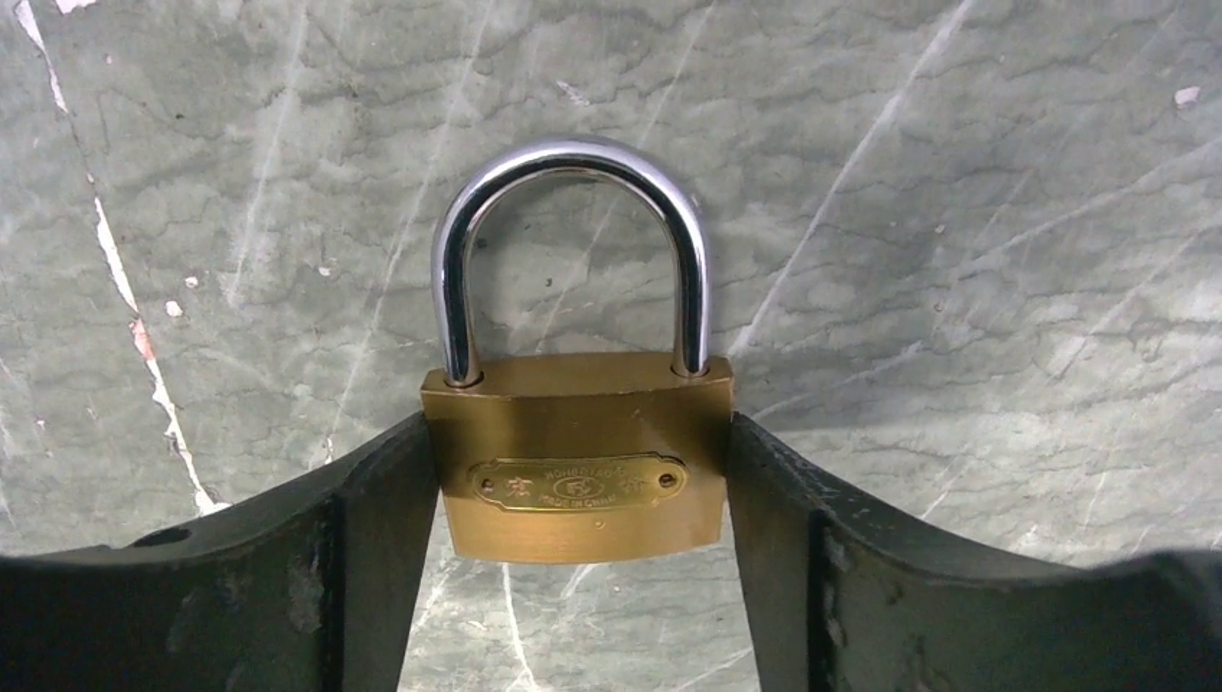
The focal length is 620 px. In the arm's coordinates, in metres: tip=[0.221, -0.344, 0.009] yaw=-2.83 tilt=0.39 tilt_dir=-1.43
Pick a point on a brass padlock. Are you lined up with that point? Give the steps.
Brass padlock: at (577, 462)
Spot straight below the gripper: (584, 422)
Gap right in the picture ≈ -0.002 m
Gap up in the picture ≈ 0.002 m
Picture right, in the arm's axes = (cos(yaw), sin(yaw)) = (cos(-2.83), sin(-2.83)) = (-0.952, -0.307)
Picture up, in the arm's axes = (-sin(yaw), cos(yaw)) = (0.307, -0.952)
Move = gap right × picture right + gap up × picture up = -0.002 × (-0.952, -0.307) + 0.002 × (0.307, -0.952) = (0.003, -0.001) m
Target = tip + move = (0.221, -0.344) + (0.003, -0.001) = (0.224, -0.345) m
Length of the move = √(0.003² + (-0.001)²) = 0.003 m
Lined up (within 0.02 m)? 0.003 < 0.02, so yes
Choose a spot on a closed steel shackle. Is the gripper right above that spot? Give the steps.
Closed steel shackle: at (569, 160)
Spot straight below the gripper: (584, 422)
Gap right in the picture ≈ -0.002 m
Gap up in the picture ≈ 0.062 m
Picture right, in the arm's axes = (cos(yaw), sin(yaw)) = (cos(-2.83), sin(-2.83)) = (-0.952, -0.307)
Picture up, in the arm's axes = (-sin(yaw), cos(yaw)) = (0.307, -0.952)
Move = gap right × picture right + gap up × picture up = -0.002 × (-0.952, -0.307) + 0.062 × (0.307, -0.952) = (0.021, -0.058) m
Target = tip + move = (0.221, -0.344) + (0.021, -0.058) = (0.242, -0.402) m
Length of the move = √(0.021² + (-0.058)²) = 0.062 m
Lined up (within 0.02 m)? 0.062 ≥ 0.02, so no
